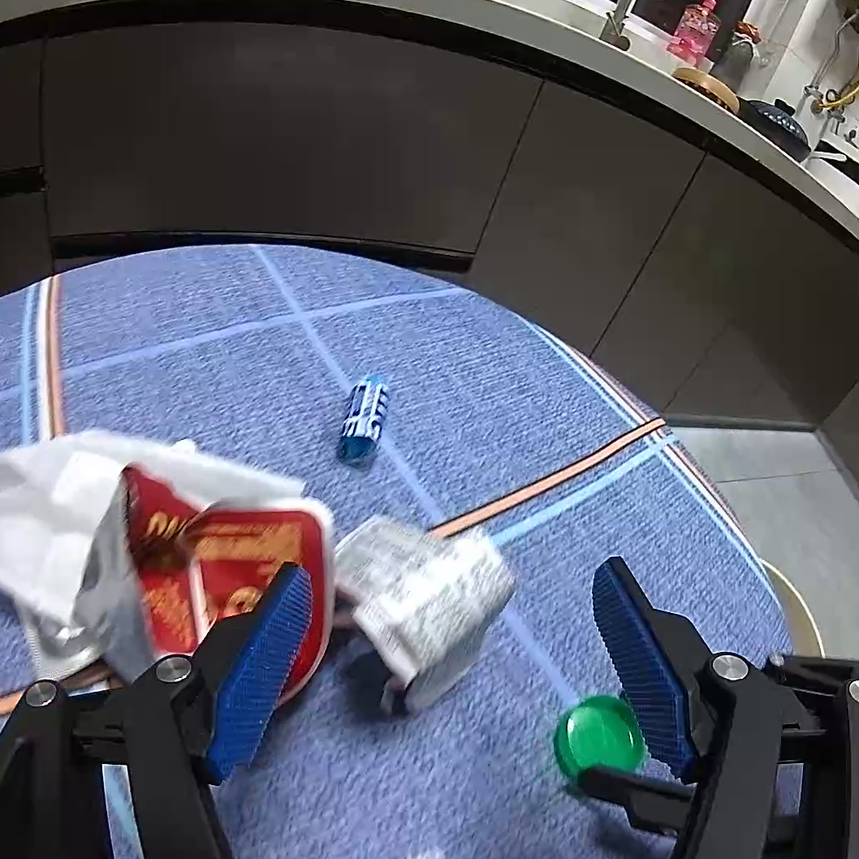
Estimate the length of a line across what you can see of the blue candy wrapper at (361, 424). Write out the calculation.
Actual span ≈ 4.3 cm
Edges: (352, 464), (374, 376)
Apparent span = √((374 − 352)² + (464 − 376)²) = 91 px
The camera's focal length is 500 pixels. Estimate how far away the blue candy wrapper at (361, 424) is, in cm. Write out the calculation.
Depth = focal length × actual span / apparent span = 500 × 4.3 / 91 = 23.6 cm
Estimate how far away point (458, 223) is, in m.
0.706
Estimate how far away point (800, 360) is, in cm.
123.5
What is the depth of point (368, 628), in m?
0.112
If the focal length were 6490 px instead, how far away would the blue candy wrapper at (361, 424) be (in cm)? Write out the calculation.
Depth = focal length × actual span / apparent span = 6490 × 4.3 / 91 = 306.7 cm
